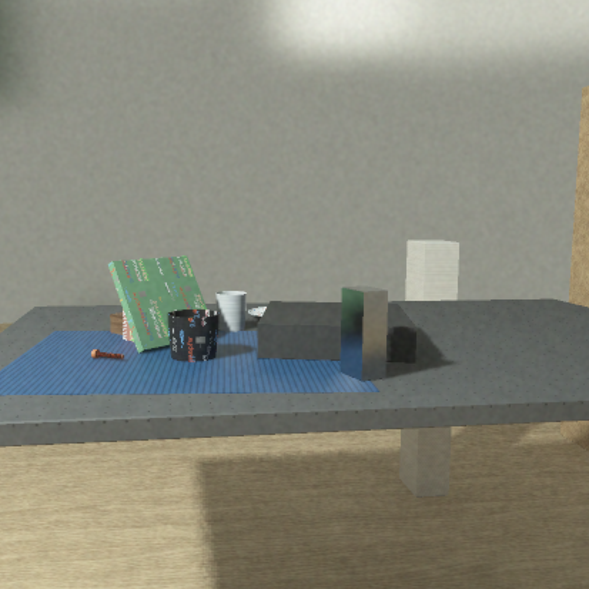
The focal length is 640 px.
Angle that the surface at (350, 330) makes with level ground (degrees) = 90°
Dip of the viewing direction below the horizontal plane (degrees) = 8°
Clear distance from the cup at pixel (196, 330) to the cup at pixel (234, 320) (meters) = 0.179 m
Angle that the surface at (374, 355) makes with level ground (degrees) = 90°
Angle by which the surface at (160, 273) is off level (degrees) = 61°
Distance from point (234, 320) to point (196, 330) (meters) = 0.265 m
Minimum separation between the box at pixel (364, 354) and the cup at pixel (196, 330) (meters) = 0.206 m
